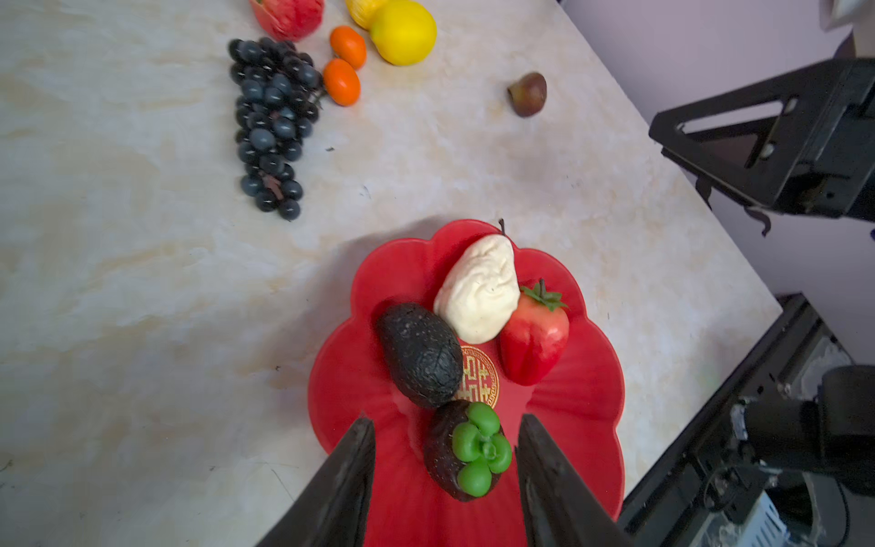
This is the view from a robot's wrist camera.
[request] Scrolling through this picture from its lower end, which of the strawberry at pixel column 535, row 341 or the green calyx do you come across first?
[A] the strawberry [B] the green calyx
[reply] B
[request] Measuring distance in pixels from the image's bottom edge, which of the dark avocado or the green calyx is closer?
[A] the dark avocado [B] the green calyx
[reply] B
